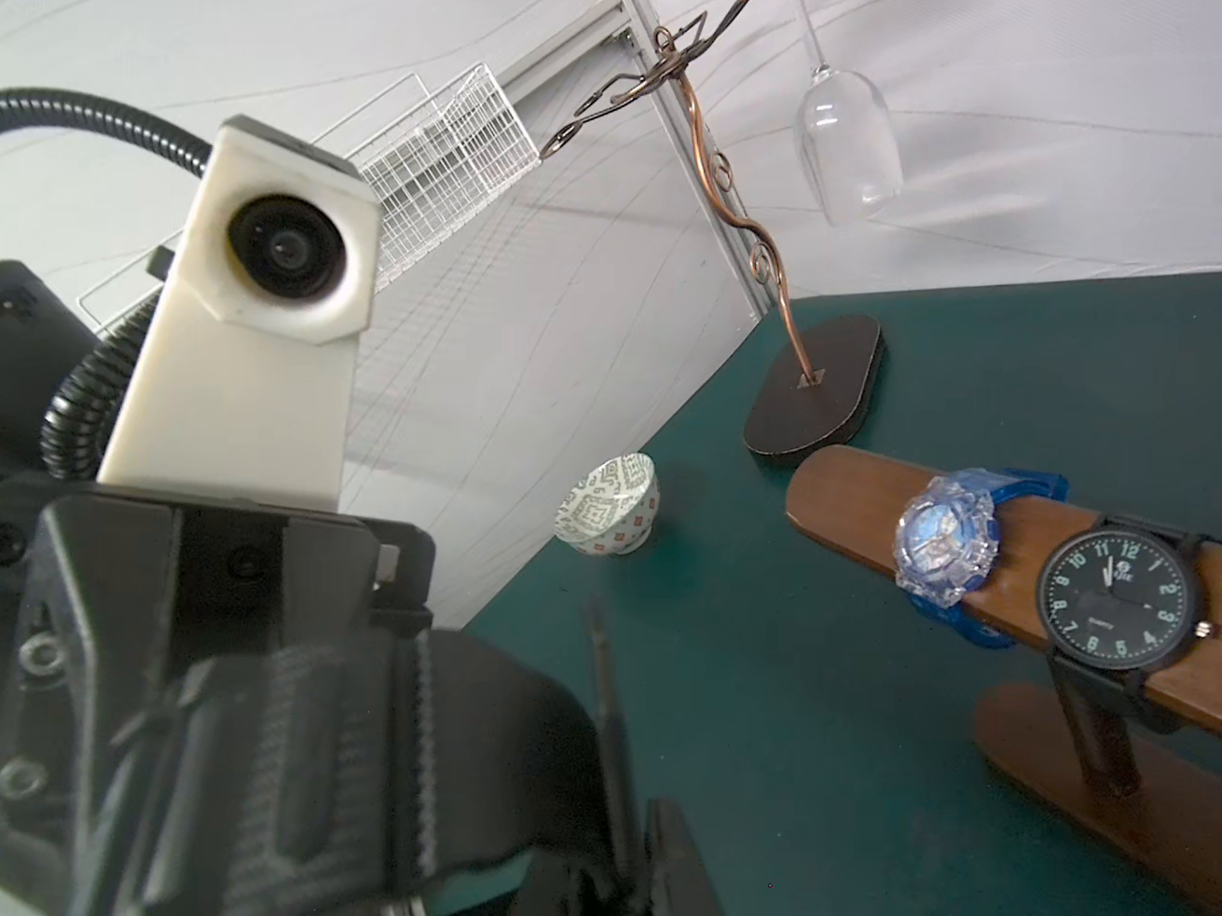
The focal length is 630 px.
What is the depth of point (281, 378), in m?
0.139
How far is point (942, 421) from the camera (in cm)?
53.0
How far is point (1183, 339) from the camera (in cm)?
45.3
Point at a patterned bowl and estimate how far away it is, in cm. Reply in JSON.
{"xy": [613, 488], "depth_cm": 65.8}
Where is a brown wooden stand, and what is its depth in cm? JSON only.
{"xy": [1173, 814], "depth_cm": 26.0}
